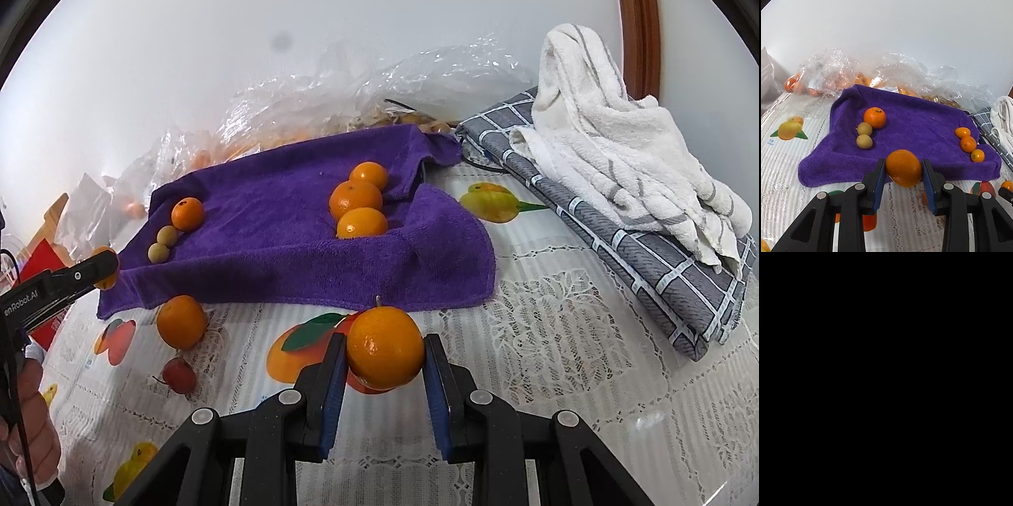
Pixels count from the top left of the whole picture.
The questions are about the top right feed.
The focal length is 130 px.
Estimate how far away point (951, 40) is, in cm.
34.4
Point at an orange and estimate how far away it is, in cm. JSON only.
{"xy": [903, 167], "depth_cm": 10.1}
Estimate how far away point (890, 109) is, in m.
0.313
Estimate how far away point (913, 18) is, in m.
0.287
